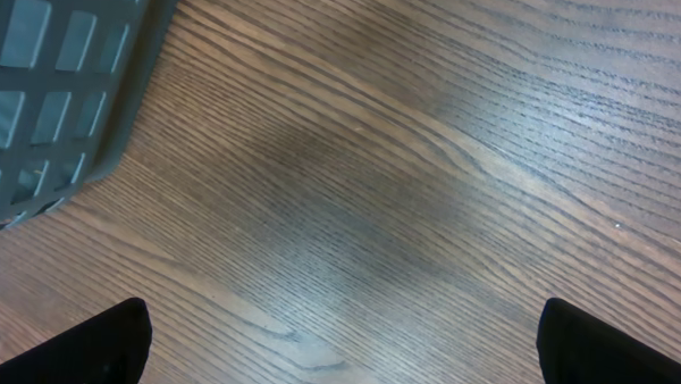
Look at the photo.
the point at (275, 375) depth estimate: 10.3 inches.
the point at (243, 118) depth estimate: 9.0 inches.
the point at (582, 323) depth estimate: 3.0 inches.
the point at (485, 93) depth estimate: 7.7 inches.
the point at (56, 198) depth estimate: 7.9 inches.
